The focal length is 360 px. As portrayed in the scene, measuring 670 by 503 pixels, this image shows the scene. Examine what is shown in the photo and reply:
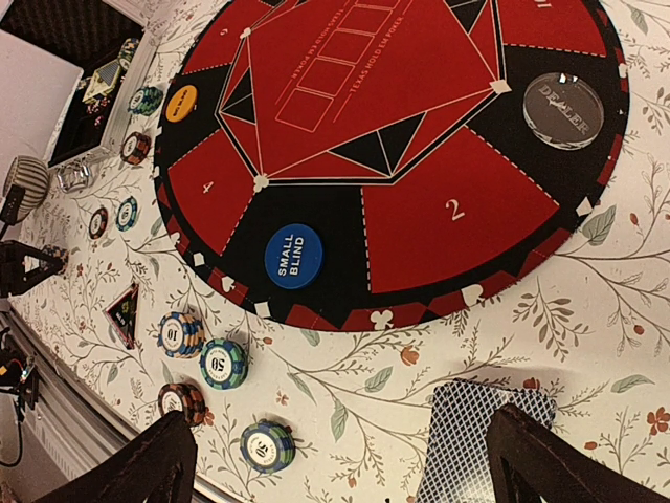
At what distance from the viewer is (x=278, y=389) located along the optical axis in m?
0.25

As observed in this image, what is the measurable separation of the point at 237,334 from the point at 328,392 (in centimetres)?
8.8

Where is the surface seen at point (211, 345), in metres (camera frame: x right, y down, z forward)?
(-0.096, 0.073, 0.257)

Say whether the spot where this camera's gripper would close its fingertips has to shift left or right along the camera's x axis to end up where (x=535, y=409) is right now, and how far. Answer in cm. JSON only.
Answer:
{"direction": "right", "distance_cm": 10.8}

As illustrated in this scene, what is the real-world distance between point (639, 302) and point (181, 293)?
1.173 ft

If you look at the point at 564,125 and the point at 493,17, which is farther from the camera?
the point at 493,17

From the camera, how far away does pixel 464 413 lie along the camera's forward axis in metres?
0.18

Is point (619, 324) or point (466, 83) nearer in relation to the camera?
point (619, 324)

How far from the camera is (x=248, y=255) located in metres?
0.28

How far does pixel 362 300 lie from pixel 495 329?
88mm

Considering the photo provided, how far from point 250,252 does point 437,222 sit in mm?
145

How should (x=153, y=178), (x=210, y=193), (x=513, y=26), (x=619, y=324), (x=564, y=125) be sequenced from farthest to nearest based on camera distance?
(x=153, y=178) → (x=210, y=193) → (x=513, y=26) → (x=564, y=125) → (x=619, y=324)

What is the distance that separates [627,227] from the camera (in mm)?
177

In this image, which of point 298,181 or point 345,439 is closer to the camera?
point 345,439

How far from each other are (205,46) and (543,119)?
0.39 metres

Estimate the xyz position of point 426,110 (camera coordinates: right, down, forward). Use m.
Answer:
(0.066, -0.103, 0.246)

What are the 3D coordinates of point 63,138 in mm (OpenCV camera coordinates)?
(-460, -186, 458)

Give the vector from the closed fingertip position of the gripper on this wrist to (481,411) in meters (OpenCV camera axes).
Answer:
(0.079, 0.037, 0.081)

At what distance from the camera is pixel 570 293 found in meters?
0.19

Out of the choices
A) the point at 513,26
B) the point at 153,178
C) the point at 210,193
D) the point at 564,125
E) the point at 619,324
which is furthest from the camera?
the point at 153,178

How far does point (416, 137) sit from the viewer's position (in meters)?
0.24

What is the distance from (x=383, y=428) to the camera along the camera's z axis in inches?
8.40

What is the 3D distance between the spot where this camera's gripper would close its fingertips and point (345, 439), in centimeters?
14.9

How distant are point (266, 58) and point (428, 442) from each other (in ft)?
1.19

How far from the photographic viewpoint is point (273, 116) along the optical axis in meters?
0.30

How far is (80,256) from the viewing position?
0.40 metres

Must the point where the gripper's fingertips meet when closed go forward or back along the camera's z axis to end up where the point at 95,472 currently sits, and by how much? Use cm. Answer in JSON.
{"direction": "back", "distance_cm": 3.7}
